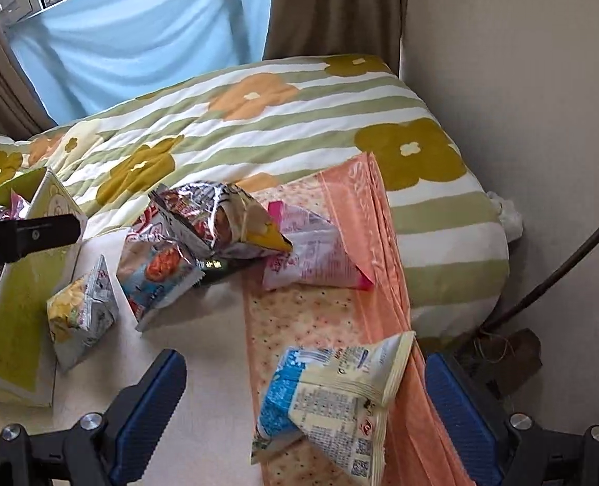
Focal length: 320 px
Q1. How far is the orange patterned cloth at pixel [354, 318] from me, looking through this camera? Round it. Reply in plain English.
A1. The camera sees the orange patterned cloth at pixel [354, 318] at a depth of 30cm.

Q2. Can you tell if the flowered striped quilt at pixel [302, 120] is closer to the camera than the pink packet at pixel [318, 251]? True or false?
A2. False

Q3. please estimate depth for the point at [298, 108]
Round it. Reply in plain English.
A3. The distance from the camera to the point at [298, 108] is 88cm.

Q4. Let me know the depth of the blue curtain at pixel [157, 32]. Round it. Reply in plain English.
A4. The blue curtain at pixel [157, 32] has a depth from the camera of 111cm.

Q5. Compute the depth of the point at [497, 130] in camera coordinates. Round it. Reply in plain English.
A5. Along the camera's viewing axis, the point at [497, 130] is 75cm out.

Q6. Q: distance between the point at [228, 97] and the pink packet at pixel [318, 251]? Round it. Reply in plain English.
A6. Straight-line distance, the point at [228, 97] to the pink packet at pixel [318, 251]: 87cm.

